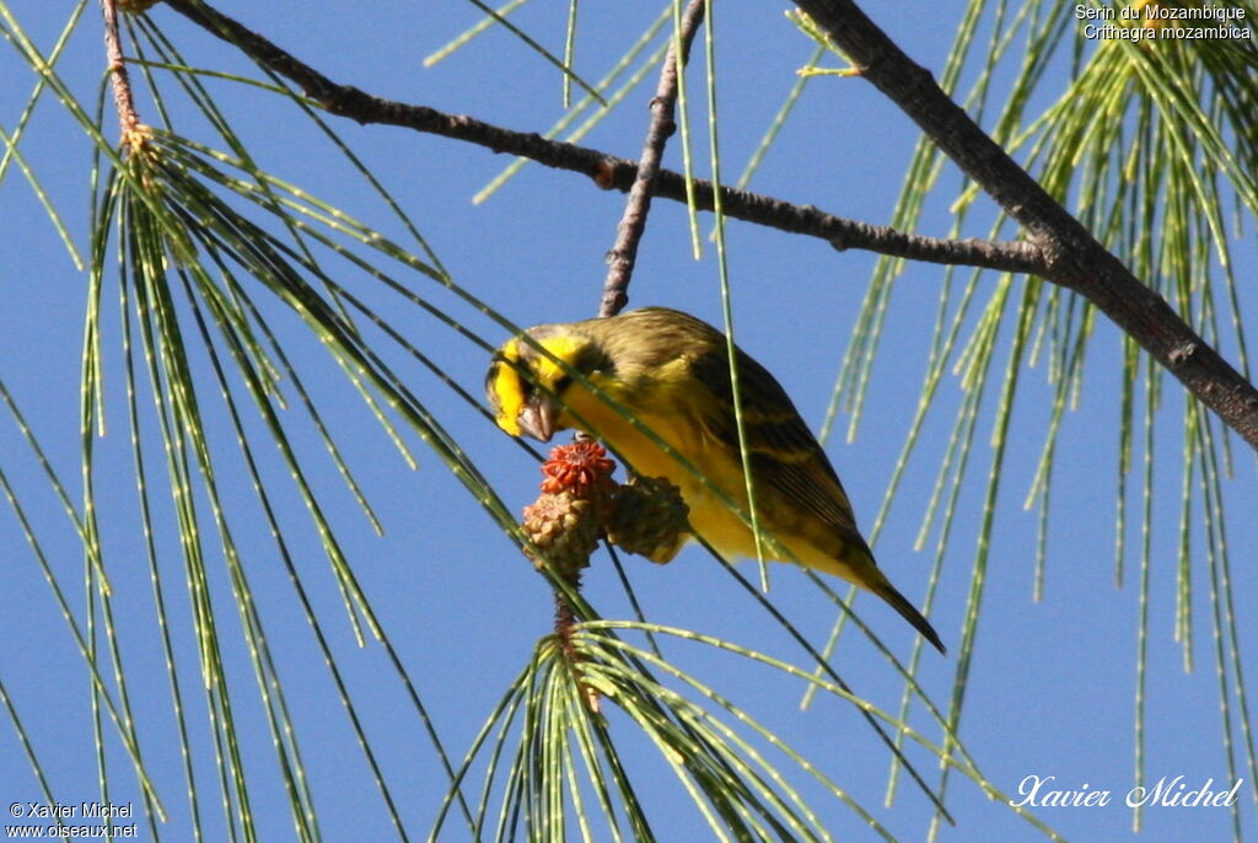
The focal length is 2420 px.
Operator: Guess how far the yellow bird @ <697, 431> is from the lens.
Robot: about 54.8 cm
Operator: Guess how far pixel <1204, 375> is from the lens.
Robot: about 45.3 cm
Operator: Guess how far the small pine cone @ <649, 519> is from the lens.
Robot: about 42.1 cm
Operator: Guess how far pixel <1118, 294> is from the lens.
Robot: about 45.6 cm
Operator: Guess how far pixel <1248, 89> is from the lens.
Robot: about 48.3 cm
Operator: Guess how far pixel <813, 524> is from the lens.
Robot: about 57.0 cm
